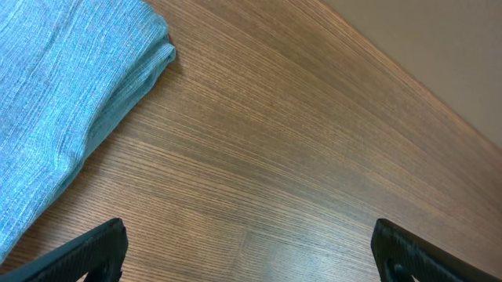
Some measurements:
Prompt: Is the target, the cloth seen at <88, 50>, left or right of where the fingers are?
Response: left

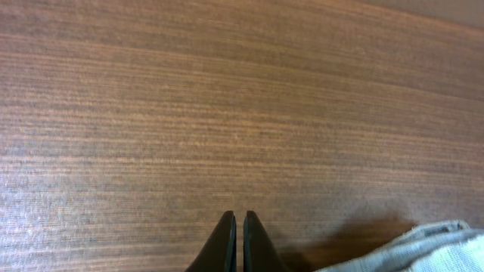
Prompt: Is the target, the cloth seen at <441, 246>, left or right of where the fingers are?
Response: right

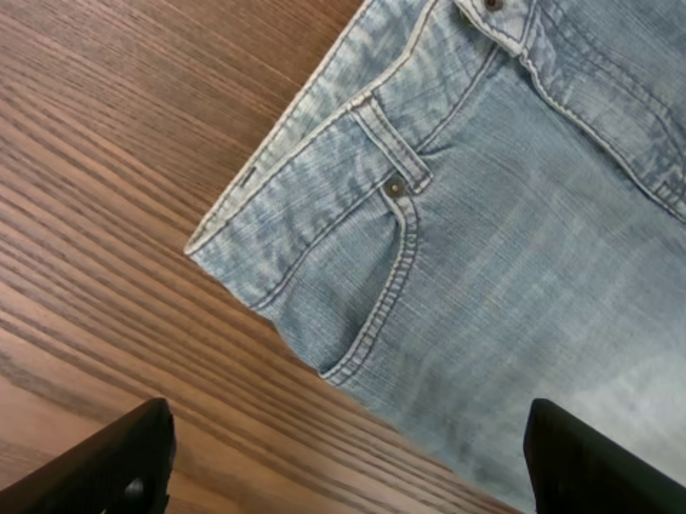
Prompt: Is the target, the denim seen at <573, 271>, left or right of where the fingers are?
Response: right

